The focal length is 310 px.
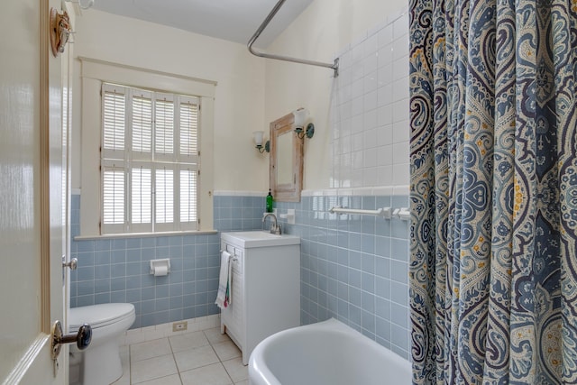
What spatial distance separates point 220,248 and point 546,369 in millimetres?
2668

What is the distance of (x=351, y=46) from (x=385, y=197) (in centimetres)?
105

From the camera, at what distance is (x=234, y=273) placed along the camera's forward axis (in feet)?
8.17

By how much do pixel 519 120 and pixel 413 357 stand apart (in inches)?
27.9

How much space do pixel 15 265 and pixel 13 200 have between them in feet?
0.36

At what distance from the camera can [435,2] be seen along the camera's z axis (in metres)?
0.88

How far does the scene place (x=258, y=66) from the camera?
3.28 metres

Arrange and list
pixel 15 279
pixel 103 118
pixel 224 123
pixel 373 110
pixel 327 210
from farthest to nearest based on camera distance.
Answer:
pixel 224 123 > pixel 103 118 > pixel 327 210 > pixel 373 110 > pixel 15 279

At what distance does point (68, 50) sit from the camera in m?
1.79

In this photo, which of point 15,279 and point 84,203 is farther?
point 84,203

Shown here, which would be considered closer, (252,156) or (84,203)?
(84,203)

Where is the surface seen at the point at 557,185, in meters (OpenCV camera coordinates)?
(0.60, -0.02, 0.68)

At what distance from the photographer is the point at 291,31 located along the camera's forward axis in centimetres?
280

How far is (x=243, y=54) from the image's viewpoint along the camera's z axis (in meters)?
3.20

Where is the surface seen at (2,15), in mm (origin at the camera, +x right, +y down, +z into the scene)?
(-434, -268, 463)

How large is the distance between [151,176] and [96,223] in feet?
1.94

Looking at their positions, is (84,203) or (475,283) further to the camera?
(84,203)

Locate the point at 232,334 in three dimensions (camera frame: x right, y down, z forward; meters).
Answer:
(-0.49, 1.23, 2.64)

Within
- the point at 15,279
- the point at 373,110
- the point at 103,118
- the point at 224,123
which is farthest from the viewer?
the point at 224,123

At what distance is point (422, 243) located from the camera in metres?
0.92

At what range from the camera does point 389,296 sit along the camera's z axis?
5.54 ft

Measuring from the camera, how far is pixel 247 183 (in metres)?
3.20

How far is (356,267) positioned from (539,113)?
1414 mm
